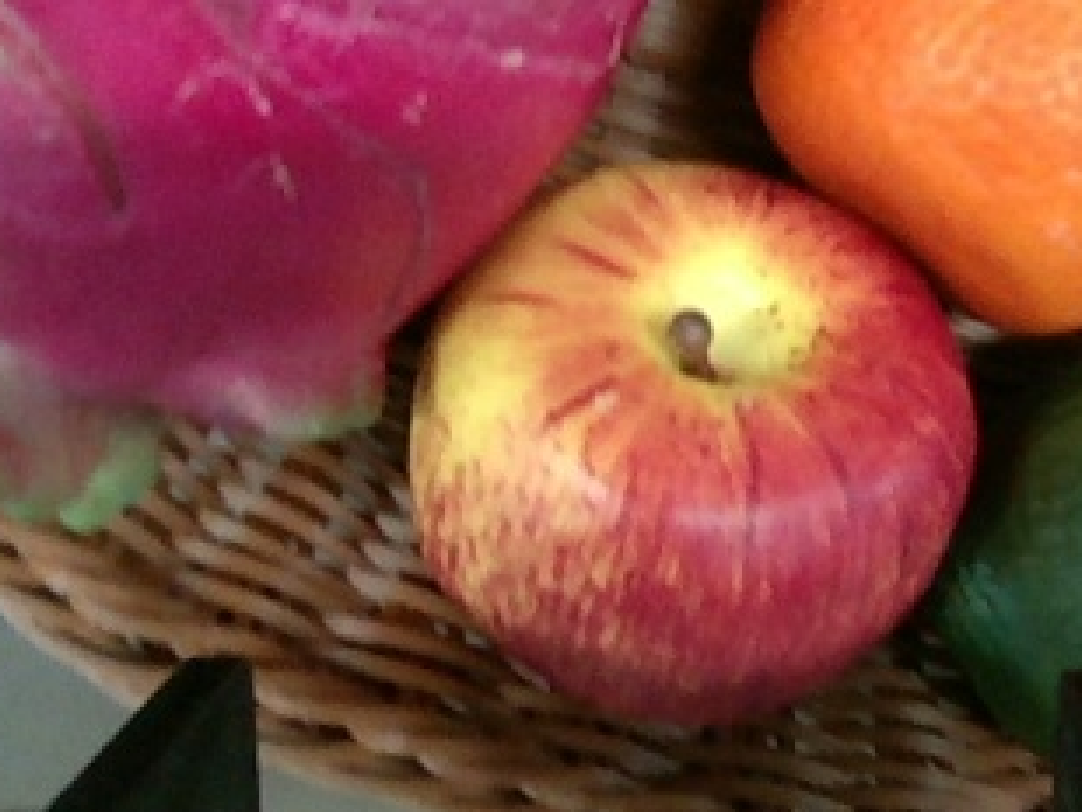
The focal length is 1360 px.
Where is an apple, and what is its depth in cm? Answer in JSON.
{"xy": [688, 463], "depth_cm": 15.2}
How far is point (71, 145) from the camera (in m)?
0.117
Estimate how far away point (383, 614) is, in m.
0.191
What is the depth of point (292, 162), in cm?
12.5
